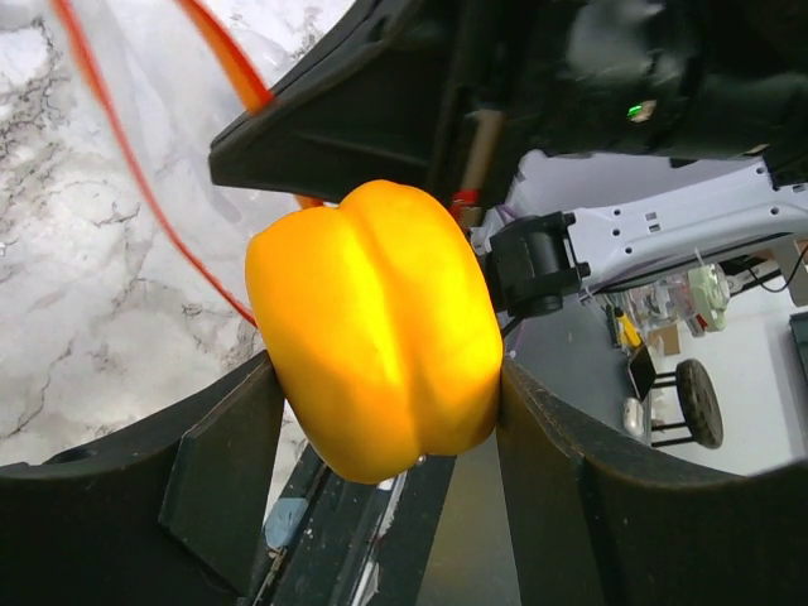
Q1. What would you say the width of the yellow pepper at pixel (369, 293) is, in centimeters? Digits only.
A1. 5.8

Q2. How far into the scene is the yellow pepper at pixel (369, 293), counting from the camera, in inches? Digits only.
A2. 4.8

